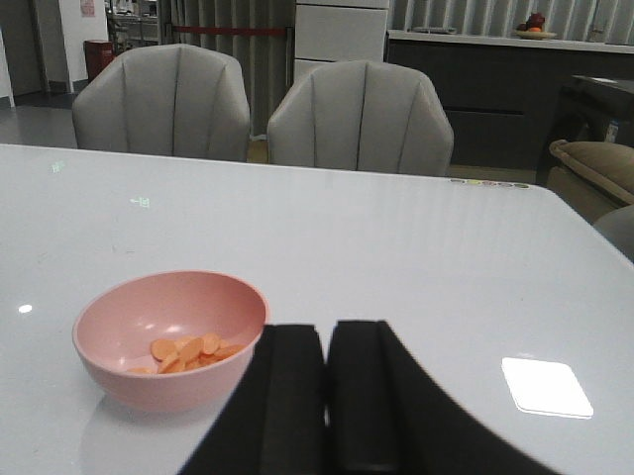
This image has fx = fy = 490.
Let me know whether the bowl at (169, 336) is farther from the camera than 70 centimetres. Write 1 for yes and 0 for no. 0
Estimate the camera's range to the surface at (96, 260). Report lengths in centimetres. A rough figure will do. around 54 centimetres
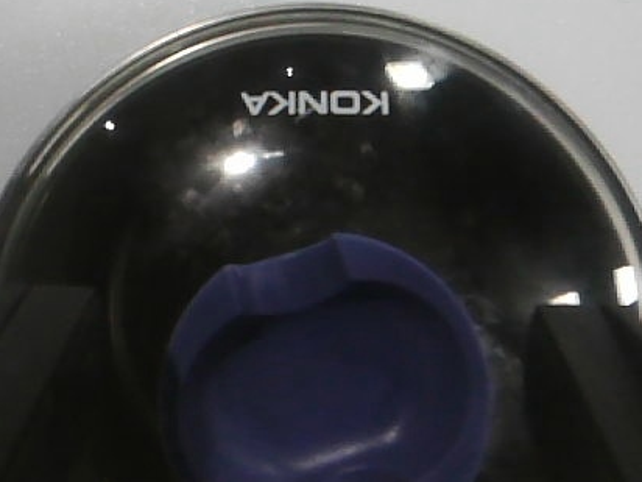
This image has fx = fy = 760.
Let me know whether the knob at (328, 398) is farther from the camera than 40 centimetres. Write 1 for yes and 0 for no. 0
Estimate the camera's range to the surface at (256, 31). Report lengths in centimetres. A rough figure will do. around 18 centimetres
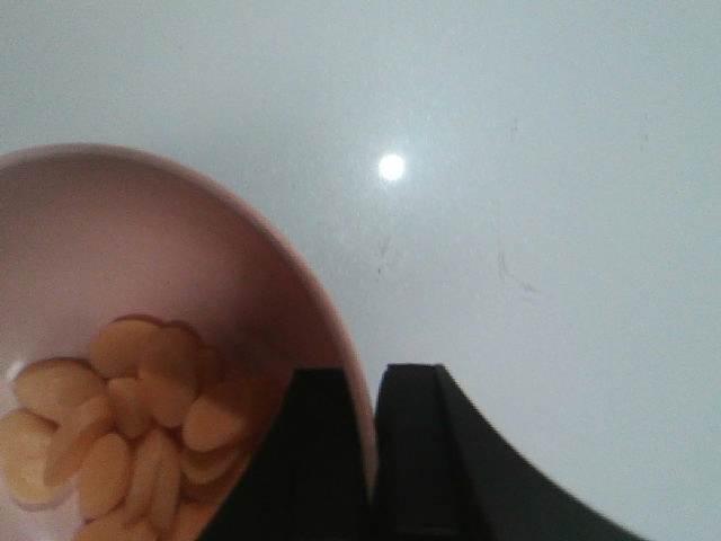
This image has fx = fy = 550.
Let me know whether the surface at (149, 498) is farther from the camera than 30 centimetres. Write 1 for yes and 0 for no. 0
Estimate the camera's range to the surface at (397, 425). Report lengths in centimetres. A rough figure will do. around 10 centimetres
